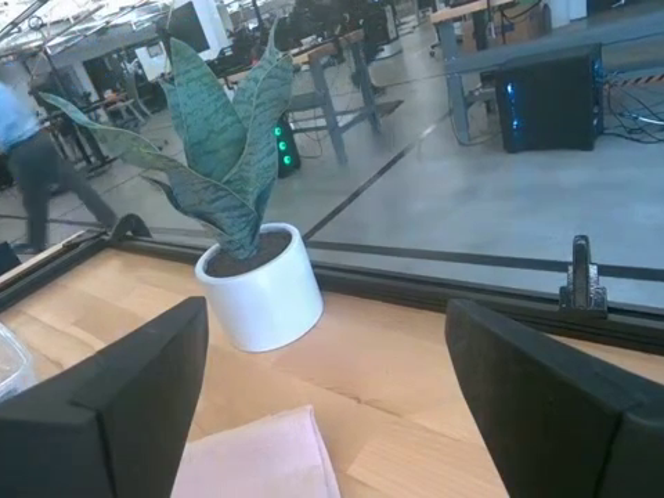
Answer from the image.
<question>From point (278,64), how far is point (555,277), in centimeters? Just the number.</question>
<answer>172.2</answer>
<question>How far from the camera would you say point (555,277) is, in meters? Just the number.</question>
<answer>1.738</answer>
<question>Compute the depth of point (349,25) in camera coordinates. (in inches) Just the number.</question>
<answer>129.2</answer>
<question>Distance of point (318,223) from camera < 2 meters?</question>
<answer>No.</answer>
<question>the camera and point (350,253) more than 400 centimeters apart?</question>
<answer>No.</answer>
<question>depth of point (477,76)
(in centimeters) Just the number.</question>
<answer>299.2</answer>
